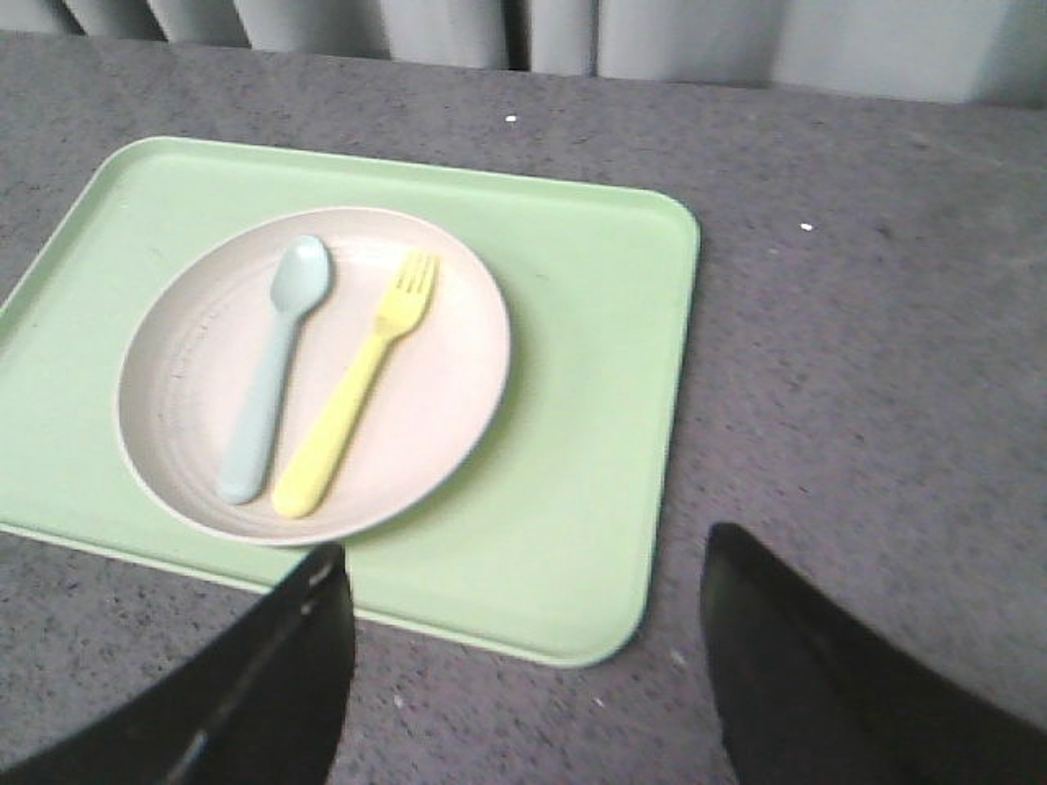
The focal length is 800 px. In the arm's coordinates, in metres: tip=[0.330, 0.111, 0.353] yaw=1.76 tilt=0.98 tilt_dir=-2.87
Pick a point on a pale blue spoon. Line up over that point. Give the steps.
Pale blue spoon: at (275, 368)
Spot straight below the gripper: below the picture
Gap right in the picture ≈ -0.164 m
Gap up in the picture ≈ 0.210 m
Picture right, in the arm's axes = (cos(yaw), sin(yaw)) = (cos(1.76), sin(1.76)) = (-0.188, 0.982)
Picture up, in the arm's axes = (-sin(yaw), cos(yaw)) = (-0.982, -0.188)
Move = gap right × picture right + gap up × picture up = -0.164 × (-0.188, 0.982) + 0.210 × (-0.982, -0.188) = (-0.175, -0.201) m
New position = tip + move = (0.330, 0.111) + (-0.175, -0.201) = (0.155, -0.090) m
Distance to move = √((-0.175)² + (-0.201)²) = 0.267 m
Lined up already (within 0.02 m)? 0.267 ≥ 0.02, so no
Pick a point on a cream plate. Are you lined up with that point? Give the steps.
Cream plate: at (444, 394)
Spot straight below the gripper: below the picture
Gap right in the picture ≈ -0.074 m
Gap up in the picture ≈ 0.191 m
Picture right, in the arm's axes = (cos(yaw), sin(yaw)) = (cos(1.76), sin(1.76)) = (-0.188, 0.982)
Picture up, in the arm's axes = (-sin(yaw), cos(yaw)) = (-0.982, -0.188)
Move = gap right × picture right + gap up × picture up = -0.074 × (-0.188, 0.982) + 0.191 × (-0.982, -0.188) = (-0.174, -0.109) m
New position = tip + move = (0.330, 0.111) + (-0.174, -0.109) = (0.156, 0.002) m
Distance to move = √((-0.174)² + (-0.109)²) = 0.205 m
Lined up (within 0.02 m)? 0.205 ≥ 0.02, so no
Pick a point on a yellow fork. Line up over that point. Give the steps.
Yellow fork: at (352, 401)
Spot straight below the gripper: below the picture
Gap right in the picture ≈ -0.119 m
Gap up in the picture ≈ 0.185 m
Picture right, in the arm's axes = (cos(yaw), sin(yaw)) = (cos(1.76), sin(1.76)) = (-0.188, 0.982)
Picture up, in the arm's axes = (-sin(yaw), cos(yaw)) = (-0.982, -0.188)
Move = gap right × picture right + gap up × picture up = -0.119 × (-0.188, 0.982) + 0.185 × (-0.982, -0.188) = (-0.159, -0.152) m
New position = tip + move = (0.330, 0.111) + (-0.159, -0.152) = (0.171, -0.041) m
Distance to move = √((-0.159)² + (-0.152)²) = 0.220 m
Lined up already (within 0.02 m)? 0.220 ≥ 0.02, so no
